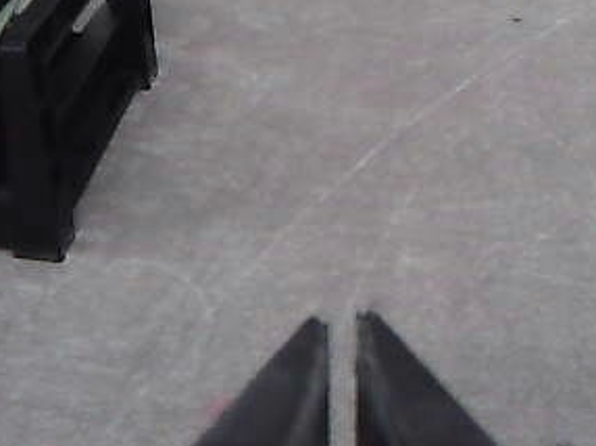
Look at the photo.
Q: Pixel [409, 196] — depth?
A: 0.329 m.
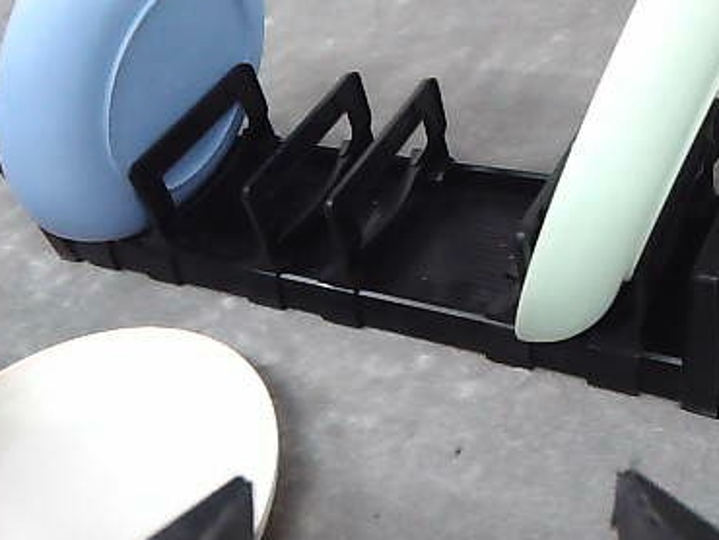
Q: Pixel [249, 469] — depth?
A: 0.373 m.
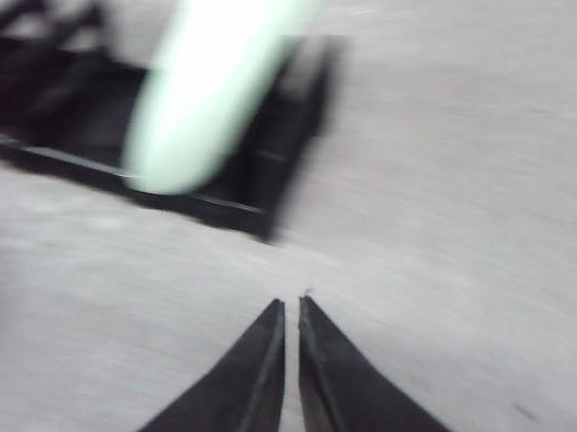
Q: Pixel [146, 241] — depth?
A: 0.301 m.
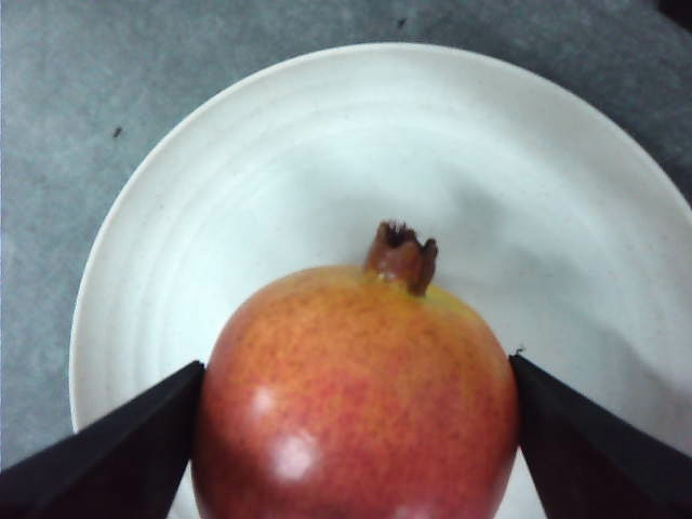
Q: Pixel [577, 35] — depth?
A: 0.153 m.
